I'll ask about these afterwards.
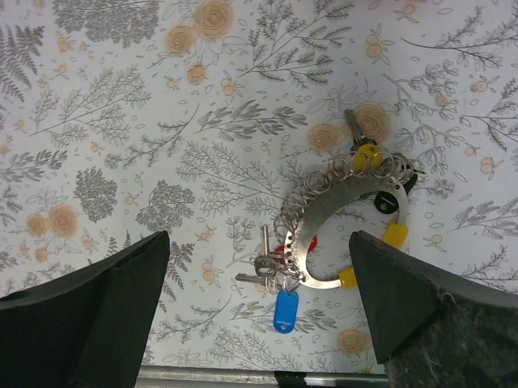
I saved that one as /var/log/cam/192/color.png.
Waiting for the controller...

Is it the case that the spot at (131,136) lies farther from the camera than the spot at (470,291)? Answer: Yep.
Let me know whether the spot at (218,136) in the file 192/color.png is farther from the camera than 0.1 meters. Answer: Yep.
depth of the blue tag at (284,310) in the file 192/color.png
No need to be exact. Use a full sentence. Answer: The camera is separated from the blue tag at (284,310) in the file 192/color.png by 0.32 meters.
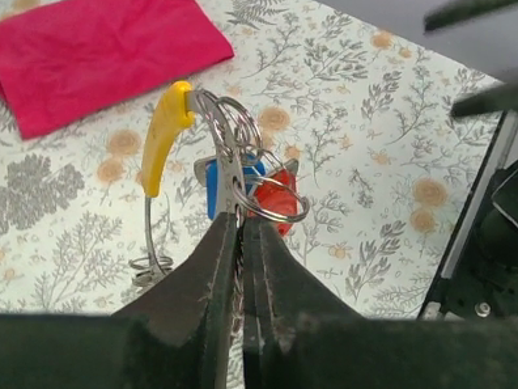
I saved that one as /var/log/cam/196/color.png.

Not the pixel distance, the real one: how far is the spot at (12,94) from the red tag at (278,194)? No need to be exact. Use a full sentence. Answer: The red tag at (278,194) lies at a distance from the spot at (12,94) of about 0.52 meters.
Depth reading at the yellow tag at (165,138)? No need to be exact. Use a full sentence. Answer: From the lens, the yellow tag at (165,138) is about 0.20 meters away.
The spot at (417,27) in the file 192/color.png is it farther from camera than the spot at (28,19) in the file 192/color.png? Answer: Nope.
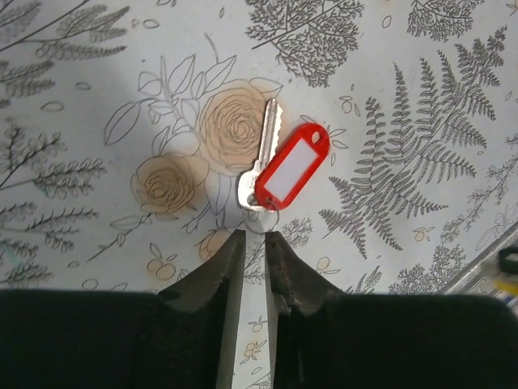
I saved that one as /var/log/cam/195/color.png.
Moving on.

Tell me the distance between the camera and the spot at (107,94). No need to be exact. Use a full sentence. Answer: The scene depth at the spot at (107,94) is 0.12 meters.
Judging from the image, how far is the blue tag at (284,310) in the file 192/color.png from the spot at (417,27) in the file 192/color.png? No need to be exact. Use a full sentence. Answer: The direct distance between the blue tag at (284,310) in the file 192/color.png and the spot at (417,27) in the file 192/color.png works out to 0.29 meters.
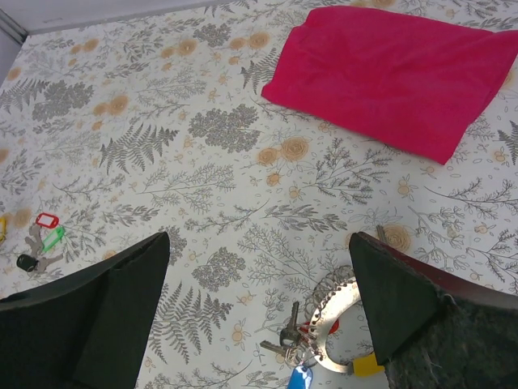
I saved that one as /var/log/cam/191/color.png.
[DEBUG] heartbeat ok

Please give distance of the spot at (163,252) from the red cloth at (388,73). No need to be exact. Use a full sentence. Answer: The spot at (163,252) and the red cloth at (388,73) are 0.42 meters apart.
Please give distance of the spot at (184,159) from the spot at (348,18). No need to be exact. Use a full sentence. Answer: The spot at (184,159) and the spot at (348,18) sit about 0.34 meters from each other.
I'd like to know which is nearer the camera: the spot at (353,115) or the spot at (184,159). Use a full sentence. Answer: Between the spot at (184,159) and the spot at (353,115), the nearer to the camera turns out to be the spot at (353,115).
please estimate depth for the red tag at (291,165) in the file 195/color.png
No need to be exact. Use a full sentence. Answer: Relative to the camera, the red tag at (291,165) in the file 195/color.png sits at a depth of 0.15 meters.
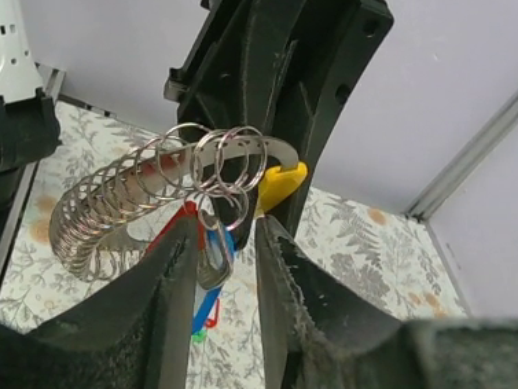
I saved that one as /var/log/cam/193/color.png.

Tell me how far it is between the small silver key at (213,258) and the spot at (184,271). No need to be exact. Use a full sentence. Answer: The vector from the small silver key at (213,258) to the spot at (184,271) has a length of 0.07 meters.
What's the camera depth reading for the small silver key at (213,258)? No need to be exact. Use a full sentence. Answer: In camera coordinates, the small silver key at (213,258) has a depth of 0.18 meters.
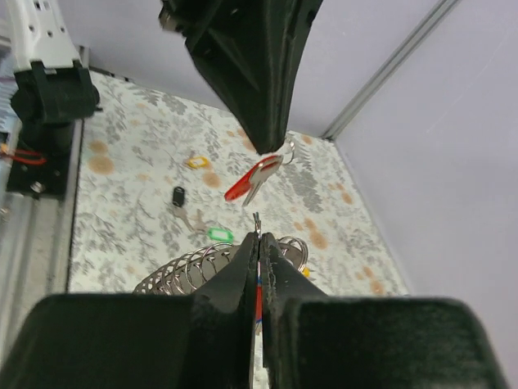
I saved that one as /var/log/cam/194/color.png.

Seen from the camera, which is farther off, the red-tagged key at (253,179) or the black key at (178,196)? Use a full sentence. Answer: Checking the red-tagged key at (253,179) against the black key at (178,196), the farther from the camera turns out to be the black key.
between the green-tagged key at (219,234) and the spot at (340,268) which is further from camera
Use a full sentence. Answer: Between the green-tagged key at (219,234) and the spot at (340,268), the one lying at greater depth is the spot at (340,268).
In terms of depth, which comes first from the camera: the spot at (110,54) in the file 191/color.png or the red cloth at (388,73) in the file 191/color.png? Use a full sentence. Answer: In the comparison between the spot at (110,54) in the file 191/color.png and the red cloth at (388,73) in the file 191/color.png, the closer to the camera is the red cloth at (388,73) in the file 191/color.png.
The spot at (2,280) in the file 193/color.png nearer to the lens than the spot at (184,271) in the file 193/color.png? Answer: Nope.
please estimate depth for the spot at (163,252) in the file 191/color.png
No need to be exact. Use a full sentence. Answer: Measured from the camera, the spot at (163,252) in the file 191/color.png is 0.14 meters away.
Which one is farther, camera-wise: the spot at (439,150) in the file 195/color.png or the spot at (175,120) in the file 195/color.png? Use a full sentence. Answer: Given the spot at (439,150) in the file 195/color.png and the spot at (175,120) in the file 195/color.png, the farther one from the lens is the spot at (439,150) in the file 195/color.png.
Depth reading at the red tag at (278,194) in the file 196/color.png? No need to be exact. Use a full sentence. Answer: The distance between the lens and the red tag at (278,194) in the file 196/color.png is 0.17 meters.
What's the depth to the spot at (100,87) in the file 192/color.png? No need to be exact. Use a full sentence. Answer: The photo places the spot at (100,87) in the file 192/color.png at a depth of 0.35 meters.
